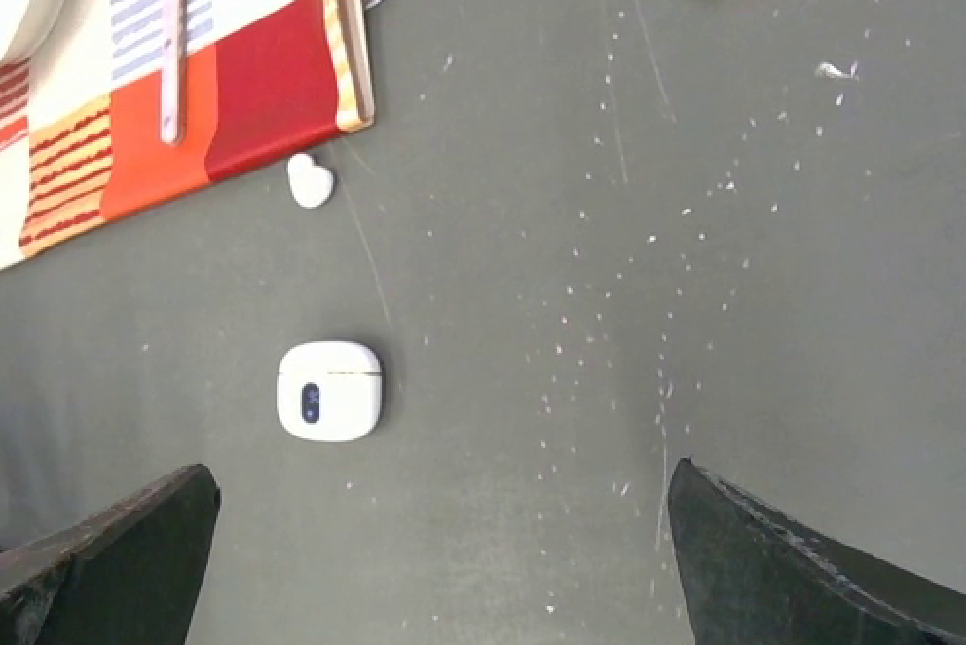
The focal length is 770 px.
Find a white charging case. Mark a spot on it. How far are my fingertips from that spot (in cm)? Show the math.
Where the fingertips would meet: at (442, 482), depth ≈ 14.9 cm
White charging case: at (330, 382), depth ≈ 33.6 cm
Forward = object depth - fingertip depth = 33.6 - 14.9 = 18.7 cm
Right of the fingertips ≈ -5.4 cm
Down from the fingertips ≈ -1.8 cm
Distance = √(forward² + right² + down²) = √(18.7² + (-5.4)² + (-1.8)²) = 19.5 cm
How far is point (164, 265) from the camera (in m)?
0.44
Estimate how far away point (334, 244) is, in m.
0.37
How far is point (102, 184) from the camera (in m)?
0.46
